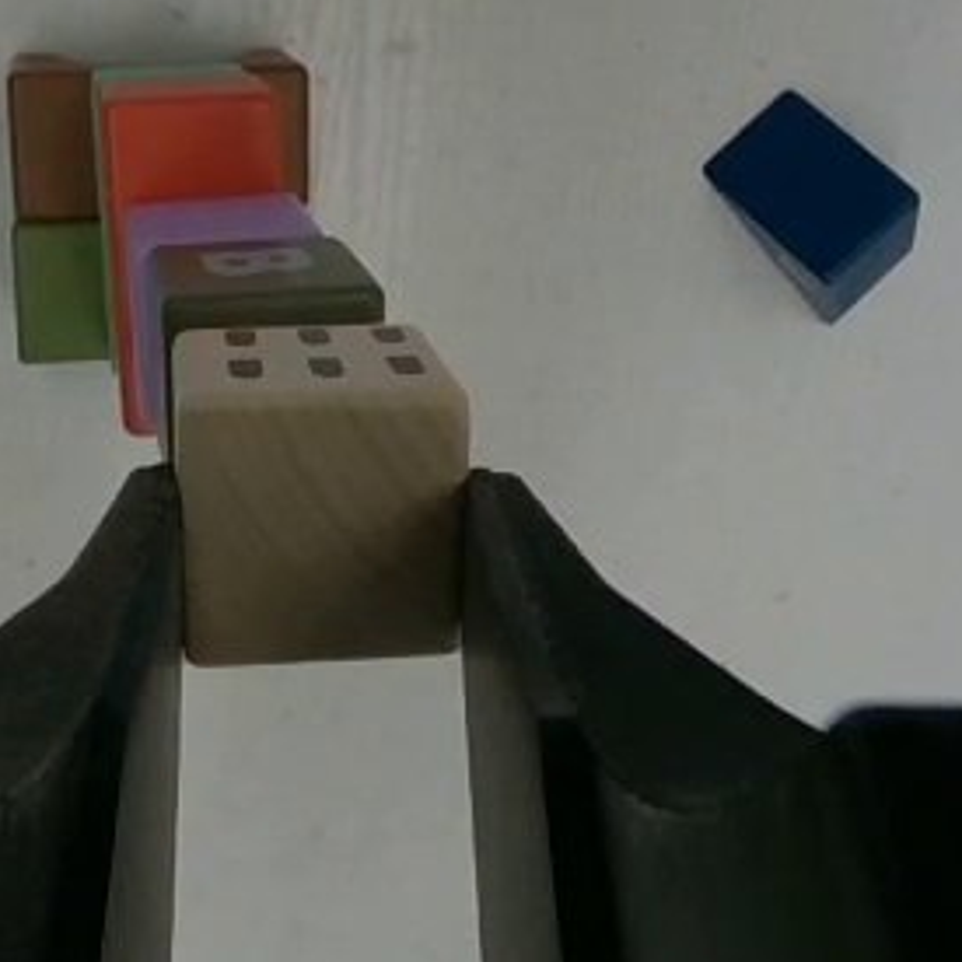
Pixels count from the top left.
To swap the places of the blue roof-shaped block at <813, 201> and the beige block at <320, 505>, which way in the image must the beige block at <320, 505> move, left or right?
right
Cropping away the lower part of the picture bit by bit, which of the beige block at <320, 505> or the blue roof-shaped block at <813, 201> is the last to remain?
the blue roof-shaped block
Under the convention that brightness falls off with distance from the lens in a depth image, which object shows up more dimly, the beige block at <320, 505> or the blue roof-shaped block at <813, 201>?
the blue roof-shaped block
In a NumPy image array indexed as img[row, col] with row 0 at the top, is the row index of the blue roof-shaped block at <813, 201> larger than that of the beige block at <320, 505>?
no
